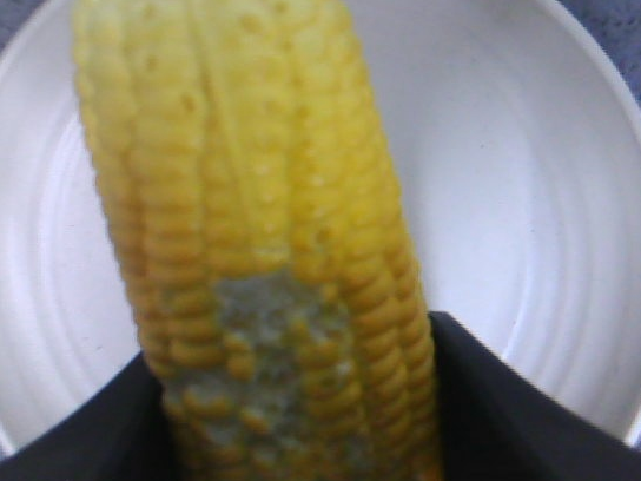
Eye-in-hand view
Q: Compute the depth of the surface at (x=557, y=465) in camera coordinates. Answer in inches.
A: 2.7 inches
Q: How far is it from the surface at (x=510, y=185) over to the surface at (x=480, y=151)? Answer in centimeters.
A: 1.3 centimeters
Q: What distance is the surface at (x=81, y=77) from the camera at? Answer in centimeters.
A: 7.8 centimeters
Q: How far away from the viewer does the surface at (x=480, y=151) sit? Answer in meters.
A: 0.161 meters
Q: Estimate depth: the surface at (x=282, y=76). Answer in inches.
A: 2.9 inches
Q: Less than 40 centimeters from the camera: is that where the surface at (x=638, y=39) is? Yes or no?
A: Yes
